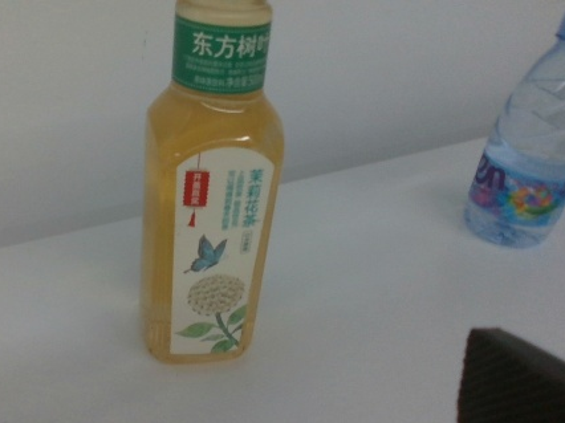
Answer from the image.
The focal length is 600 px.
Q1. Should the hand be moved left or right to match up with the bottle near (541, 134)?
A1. Hmm, right.

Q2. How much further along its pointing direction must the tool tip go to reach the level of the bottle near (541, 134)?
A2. Roughly 31.2 centimeters.

